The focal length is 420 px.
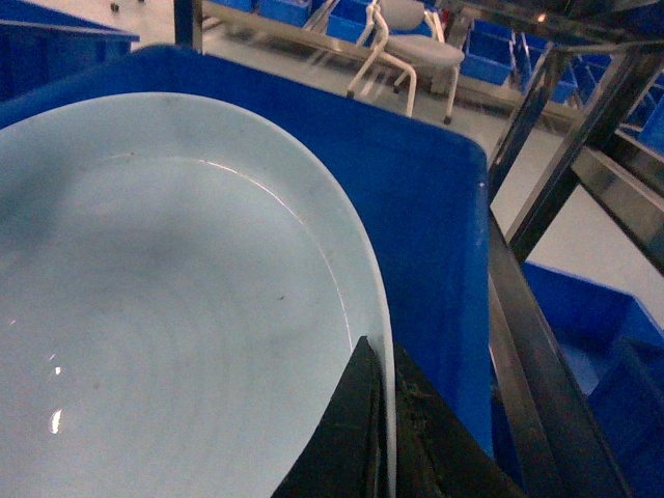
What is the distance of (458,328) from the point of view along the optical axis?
0.20m

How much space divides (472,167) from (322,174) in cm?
27.5

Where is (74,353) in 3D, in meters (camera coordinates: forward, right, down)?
(0.120, -0.076, 0.027)

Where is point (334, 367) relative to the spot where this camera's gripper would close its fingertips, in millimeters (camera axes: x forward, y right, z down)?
(0, -10, 4)

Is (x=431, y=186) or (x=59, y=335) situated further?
(x=431, y=186)

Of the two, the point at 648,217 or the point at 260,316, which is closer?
the point at 260,316

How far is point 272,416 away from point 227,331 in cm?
2.7

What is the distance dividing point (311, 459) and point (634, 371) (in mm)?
647

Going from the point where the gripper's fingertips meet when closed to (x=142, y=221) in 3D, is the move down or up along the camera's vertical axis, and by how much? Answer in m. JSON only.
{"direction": "up", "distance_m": 0.035}

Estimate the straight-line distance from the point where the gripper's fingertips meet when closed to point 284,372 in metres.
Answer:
0.03

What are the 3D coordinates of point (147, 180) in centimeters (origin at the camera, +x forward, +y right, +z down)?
(13.2, -6.1, -2.5)

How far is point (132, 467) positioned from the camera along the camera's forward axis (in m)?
0.10

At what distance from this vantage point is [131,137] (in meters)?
0.12

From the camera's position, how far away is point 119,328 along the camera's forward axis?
122 mm

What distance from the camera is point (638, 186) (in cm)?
55.6

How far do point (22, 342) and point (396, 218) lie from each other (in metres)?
0.38

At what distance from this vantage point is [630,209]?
21.45 inches

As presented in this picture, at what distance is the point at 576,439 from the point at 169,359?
15.89 inches

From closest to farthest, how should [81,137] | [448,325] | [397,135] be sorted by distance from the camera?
[81,137]
[448,325]
[397,135]

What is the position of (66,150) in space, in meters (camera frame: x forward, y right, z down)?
(0.124, -0.081, -0.032)

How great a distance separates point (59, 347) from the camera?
0.12 meters

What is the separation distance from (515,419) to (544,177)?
0.54 m

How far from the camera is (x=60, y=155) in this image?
0.12m

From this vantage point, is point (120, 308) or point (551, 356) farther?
point (551, 356)

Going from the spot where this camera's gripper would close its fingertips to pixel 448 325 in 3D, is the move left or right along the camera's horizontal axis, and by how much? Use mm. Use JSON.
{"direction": "right", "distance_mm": 49}

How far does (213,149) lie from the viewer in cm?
12.4

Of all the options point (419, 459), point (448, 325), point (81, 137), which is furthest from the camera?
point (448, 325)
